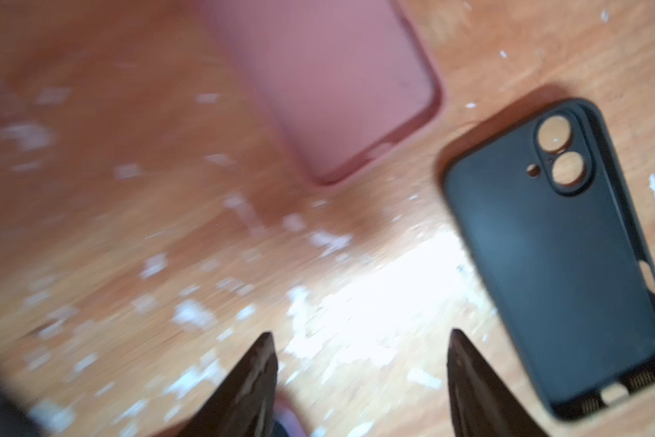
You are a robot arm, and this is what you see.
Does moving the black phone case seen at (x=555, y=243) to the image centre require decreasing its x-coordinate? yes
Say someone nudges the black phone case seen at (x=555, y=243) straight away from the middle of the picture. Would it slide left or right? right
